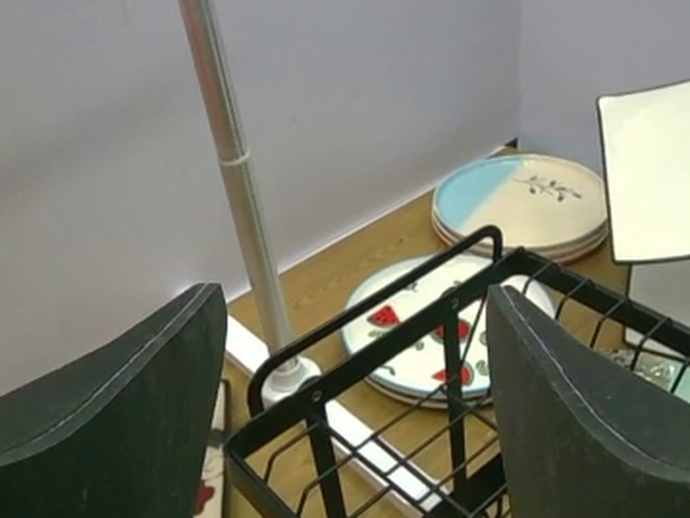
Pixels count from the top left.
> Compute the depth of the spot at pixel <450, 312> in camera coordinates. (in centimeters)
roughly 41.0 centimeters
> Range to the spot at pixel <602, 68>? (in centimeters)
roughly 93.5 centimeters
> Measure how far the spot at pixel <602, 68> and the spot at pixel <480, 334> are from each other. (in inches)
roughly 17.1 inches
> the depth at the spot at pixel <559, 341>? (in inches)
roughly 4.3 inches
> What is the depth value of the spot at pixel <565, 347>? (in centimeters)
roughly 10.6 centimeters
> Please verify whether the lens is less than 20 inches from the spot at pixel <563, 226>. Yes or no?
no
